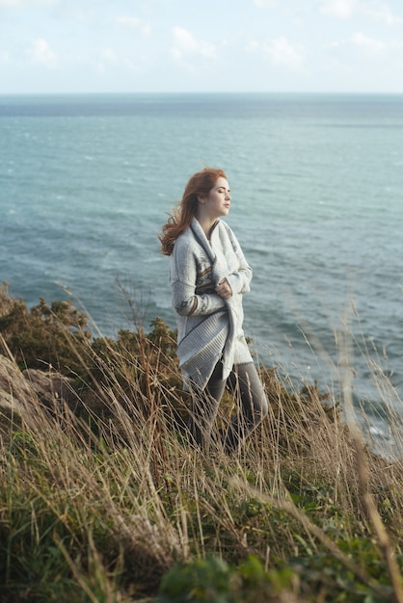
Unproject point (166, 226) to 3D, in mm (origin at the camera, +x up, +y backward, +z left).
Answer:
(547, -4859, 258)

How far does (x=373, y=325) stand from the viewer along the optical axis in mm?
16891

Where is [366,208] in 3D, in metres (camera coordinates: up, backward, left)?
(4.93, -35.19, -8.77)

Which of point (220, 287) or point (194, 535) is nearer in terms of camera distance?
point (194, 535)

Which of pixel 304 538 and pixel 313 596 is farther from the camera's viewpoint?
pixel 304 538

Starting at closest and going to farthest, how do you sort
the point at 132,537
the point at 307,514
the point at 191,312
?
the point at 132,537
the point at 307,514
the point at 191,312

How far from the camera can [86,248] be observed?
84.8ft

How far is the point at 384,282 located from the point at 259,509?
18.6 m

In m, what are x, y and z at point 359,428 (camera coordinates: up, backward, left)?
(-0.83, -4.33, -1.03)

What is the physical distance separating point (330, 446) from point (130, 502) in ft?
5.28

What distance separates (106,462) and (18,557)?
84 cm

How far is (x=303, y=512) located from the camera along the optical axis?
308 centimetres

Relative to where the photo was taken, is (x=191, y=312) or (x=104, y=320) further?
(x=104, y=320)

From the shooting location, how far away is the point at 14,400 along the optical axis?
15.2ft

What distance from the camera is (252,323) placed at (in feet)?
56.2

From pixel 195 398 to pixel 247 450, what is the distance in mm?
489

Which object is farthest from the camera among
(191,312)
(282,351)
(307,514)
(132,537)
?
(282,351)

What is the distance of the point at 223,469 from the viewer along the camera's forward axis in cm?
376

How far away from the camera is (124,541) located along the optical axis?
8.50 feet

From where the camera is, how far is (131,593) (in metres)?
2.21

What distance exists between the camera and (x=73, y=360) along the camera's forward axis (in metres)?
6.30

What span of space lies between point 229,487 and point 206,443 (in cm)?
78

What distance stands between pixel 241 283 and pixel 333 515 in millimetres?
1910
